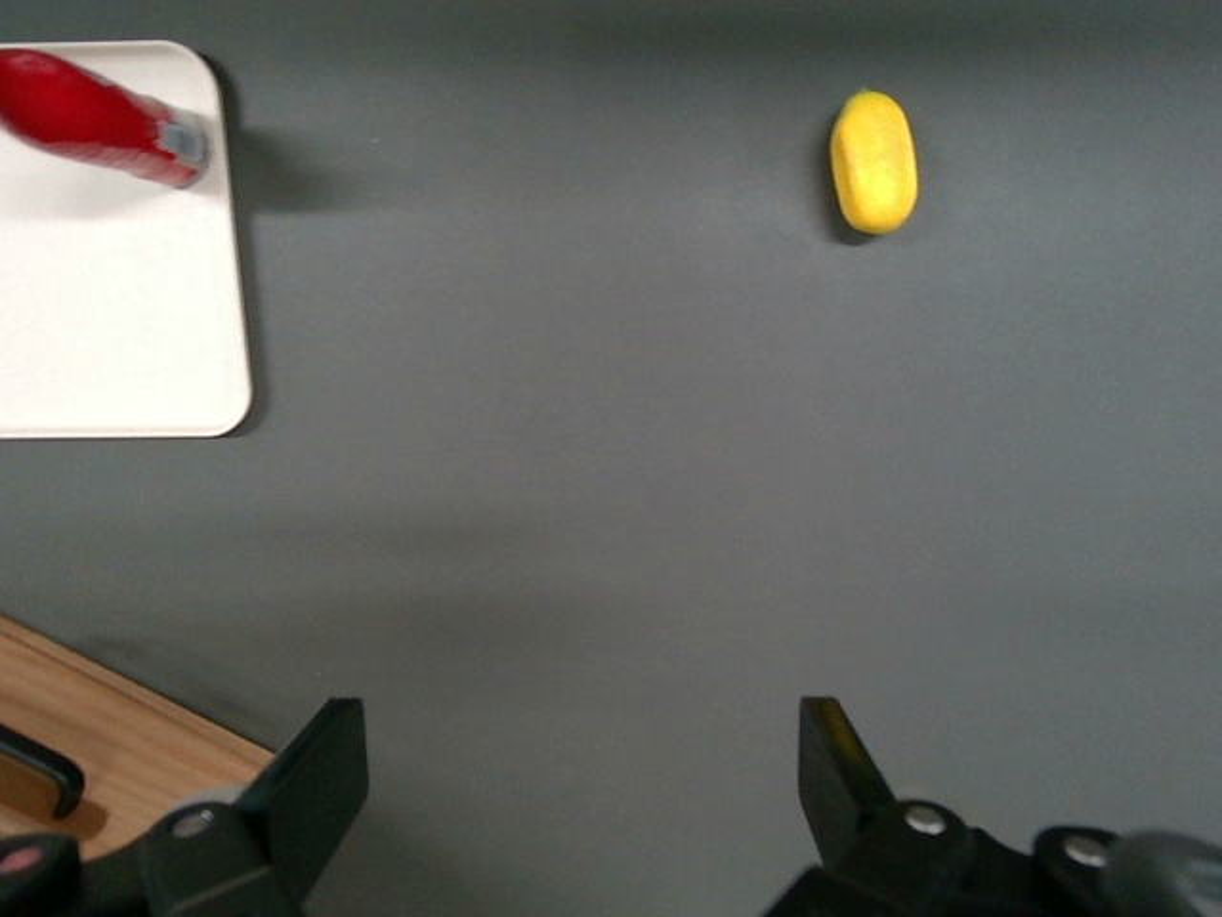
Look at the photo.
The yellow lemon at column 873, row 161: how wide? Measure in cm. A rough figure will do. 5 centimeters
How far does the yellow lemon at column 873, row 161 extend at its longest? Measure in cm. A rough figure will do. 9 centimeters
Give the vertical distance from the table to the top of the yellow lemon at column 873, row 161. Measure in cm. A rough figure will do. 5 centimeters
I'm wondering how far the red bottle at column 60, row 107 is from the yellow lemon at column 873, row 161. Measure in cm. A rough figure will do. 46 centimeters
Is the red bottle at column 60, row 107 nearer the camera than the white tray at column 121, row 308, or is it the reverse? The red bottle
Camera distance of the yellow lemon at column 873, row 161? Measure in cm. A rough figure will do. 45 centimeters
